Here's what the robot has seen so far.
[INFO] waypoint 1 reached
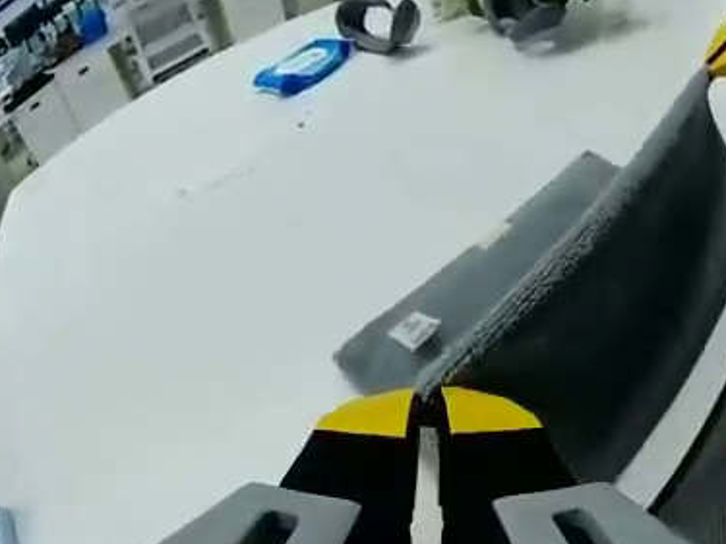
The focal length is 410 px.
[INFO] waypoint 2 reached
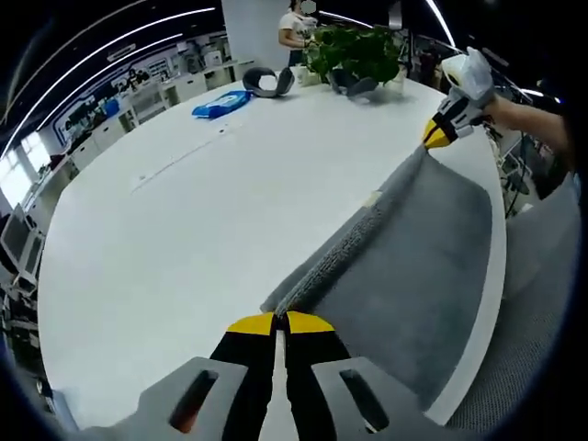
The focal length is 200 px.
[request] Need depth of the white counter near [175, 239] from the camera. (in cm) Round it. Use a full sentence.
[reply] From the viewpoint of this photo, the white counter near [175, 239] is 21 cm away.
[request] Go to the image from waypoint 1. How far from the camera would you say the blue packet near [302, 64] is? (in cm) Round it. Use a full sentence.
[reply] Relative to the camera, the blue packet near [302, 64] sits at a depth of 66 cm.
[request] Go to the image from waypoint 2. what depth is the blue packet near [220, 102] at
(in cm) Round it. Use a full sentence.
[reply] From the lens, the blue packet near [220, 102] is about 47 cm away.
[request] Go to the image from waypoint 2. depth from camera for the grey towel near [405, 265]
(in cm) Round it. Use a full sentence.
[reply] The distance from the camera to the grey towel near [405, 265] is 16 cm.
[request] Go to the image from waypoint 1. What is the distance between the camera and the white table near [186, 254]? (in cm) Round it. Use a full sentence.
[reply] Looking through the camera, the white table near [186, 254] is about 45 cm away.
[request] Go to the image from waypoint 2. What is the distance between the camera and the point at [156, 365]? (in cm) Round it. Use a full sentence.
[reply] Relative to the camera, the point at [156, 365] sits at a depth of 12 cm.
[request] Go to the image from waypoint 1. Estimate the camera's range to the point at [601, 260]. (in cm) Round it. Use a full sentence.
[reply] The camera's distance to the point at [601, 260] comes out to 15 cm.
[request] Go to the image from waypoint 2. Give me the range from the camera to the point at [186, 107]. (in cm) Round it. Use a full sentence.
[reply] The distance between the lens and the point at [186, 107] is 60 cm.
